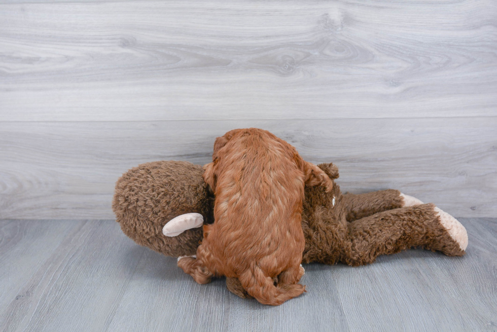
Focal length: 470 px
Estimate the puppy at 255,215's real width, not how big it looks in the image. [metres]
0.125 metres.

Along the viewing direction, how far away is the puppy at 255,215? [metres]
0.676 metres.

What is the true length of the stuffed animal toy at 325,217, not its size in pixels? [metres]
0.582 metres.

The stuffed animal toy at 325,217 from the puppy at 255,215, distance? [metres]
0.159 metres.

